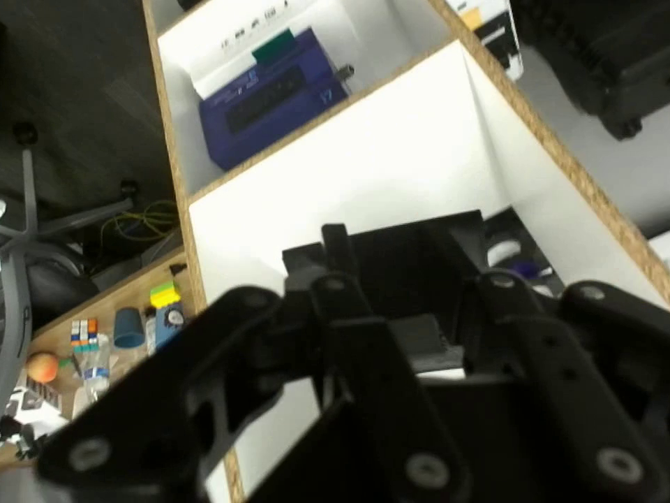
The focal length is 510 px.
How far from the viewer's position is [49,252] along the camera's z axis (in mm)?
1473

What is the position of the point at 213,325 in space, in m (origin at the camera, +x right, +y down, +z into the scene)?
(-0.026, 0.016, 0.106)

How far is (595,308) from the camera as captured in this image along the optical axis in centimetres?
11.8

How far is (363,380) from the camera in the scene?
8.6 centimetres

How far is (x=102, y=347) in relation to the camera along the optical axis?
53.93 inches

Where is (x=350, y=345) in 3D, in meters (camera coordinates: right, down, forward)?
(0.003, 0.018, 0.096)

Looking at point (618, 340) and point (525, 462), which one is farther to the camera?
point (618, 340)

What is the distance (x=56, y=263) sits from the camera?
1.46 meters

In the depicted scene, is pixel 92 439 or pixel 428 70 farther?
pixel 428 70

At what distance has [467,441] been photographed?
8.4 centimetres

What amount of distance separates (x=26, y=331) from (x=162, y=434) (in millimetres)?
1507

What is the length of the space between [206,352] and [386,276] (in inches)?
2.81

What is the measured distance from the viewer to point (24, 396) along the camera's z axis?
1479 mm

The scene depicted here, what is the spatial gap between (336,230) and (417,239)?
0.083 feet

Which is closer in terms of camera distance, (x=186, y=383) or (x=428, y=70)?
(x=186, y=383)

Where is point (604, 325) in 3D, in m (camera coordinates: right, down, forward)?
(0.060, 0.017, 0.117)

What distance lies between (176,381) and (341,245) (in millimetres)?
75

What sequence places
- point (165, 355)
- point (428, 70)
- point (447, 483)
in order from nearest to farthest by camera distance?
1. point (447, 483)
2. point (165, 355)
3. point (428, 70)

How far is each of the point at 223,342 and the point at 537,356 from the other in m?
0.06

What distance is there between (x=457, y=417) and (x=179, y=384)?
4.9 centimetres

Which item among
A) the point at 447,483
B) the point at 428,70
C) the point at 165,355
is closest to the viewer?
the point at 447,483

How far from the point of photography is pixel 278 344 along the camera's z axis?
0.374 feet

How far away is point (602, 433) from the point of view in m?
0.08
